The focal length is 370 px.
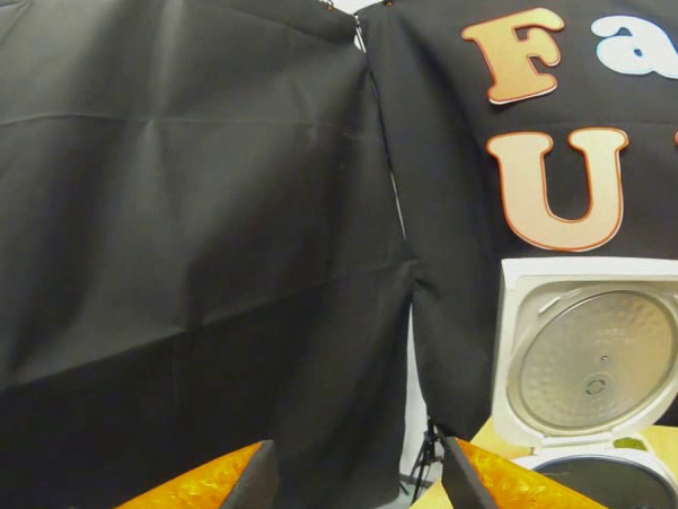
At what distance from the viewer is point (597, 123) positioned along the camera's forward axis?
57.9 cm

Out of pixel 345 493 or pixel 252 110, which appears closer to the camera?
pixel 252 110

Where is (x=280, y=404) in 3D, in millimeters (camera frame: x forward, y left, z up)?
(665, 124, -342)

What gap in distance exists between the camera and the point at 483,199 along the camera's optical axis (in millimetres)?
868

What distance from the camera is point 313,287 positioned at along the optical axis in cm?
75.0

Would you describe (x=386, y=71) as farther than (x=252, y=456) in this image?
Yes

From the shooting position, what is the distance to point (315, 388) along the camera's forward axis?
29.43 inches

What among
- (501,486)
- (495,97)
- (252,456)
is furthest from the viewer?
(495,97)

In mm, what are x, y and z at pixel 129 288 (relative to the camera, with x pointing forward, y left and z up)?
(459, 306, -45)

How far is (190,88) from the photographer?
572mm

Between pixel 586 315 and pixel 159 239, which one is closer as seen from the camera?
pixel 586 315

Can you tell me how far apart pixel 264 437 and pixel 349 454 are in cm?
40.0

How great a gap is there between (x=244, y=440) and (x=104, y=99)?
73.9 cm

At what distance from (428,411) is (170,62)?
128.3cm

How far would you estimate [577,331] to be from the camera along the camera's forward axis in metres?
0.28

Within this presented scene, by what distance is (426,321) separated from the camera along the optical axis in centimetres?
101.3

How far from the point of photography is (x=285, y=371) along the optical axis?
681mm

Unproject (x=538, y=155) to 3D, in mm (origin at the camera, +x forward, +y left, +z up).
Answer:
(705, -444, 274)

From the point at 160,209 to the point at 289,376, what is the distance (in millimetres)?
441

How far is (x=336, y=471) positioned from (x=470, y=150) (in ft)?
3.55

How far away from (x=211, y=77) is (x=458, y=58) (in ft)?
2.10

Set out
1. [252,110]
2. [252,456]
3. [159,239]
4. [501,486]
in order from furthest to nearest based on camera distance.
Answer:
[252,110]
[159,239]
[252,456]
[501,486]

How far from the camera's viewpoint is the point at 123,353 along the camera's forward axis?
17.13 inches
